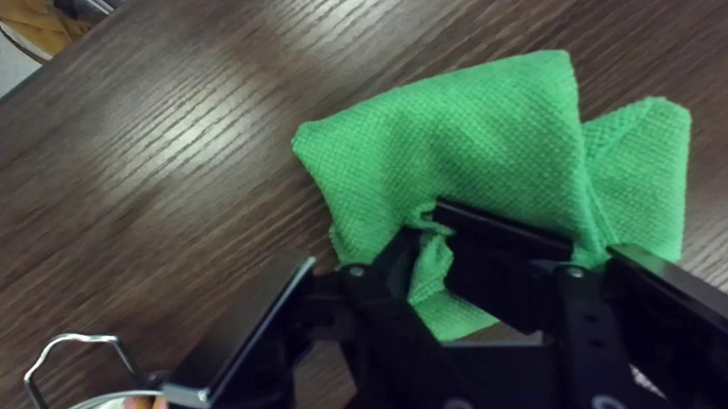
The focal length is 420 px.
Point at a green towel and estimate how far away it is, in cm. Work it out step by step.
Pixel: (484, 136)
Edge pixels: (333, 246), (691, 119)
Span in pixels = √((691 − 333)² + (246 − 119)²) = 380 px
True span ≈ 12.0 cm
Distance from the camera = focal length × true span ÷ span in pixels = 420 × 12.0 ÷ 380 = 13.3 cm
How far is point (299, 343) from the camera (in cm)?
11.6
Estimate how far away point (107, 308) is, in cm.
17.1
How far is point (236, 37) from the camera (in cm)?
16.3
